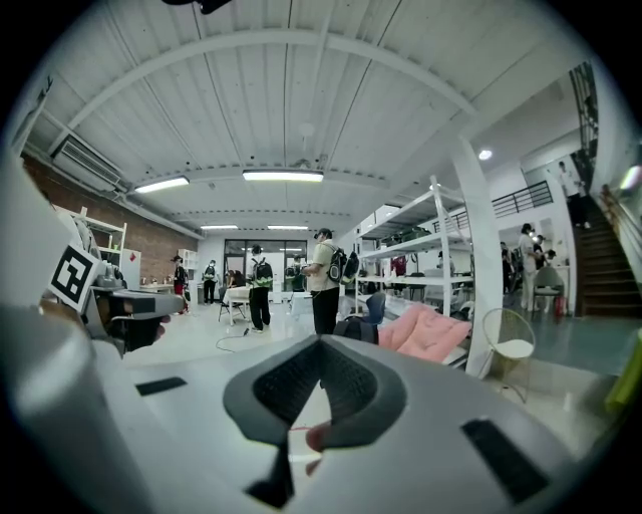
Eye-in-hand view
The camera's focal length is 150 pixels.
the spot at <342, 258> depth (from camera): 1.85m
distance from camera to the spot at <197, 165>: 1.90m
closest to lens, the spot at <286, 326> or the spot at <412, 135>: The spot at <412, 135>
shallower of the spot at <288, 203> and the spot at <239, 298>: The spot at <239, 298>
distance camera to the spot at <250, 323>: 2.85m
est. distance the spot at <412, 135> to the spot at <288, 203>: 3.08m
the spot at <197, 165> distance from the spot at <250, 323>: 3.16m
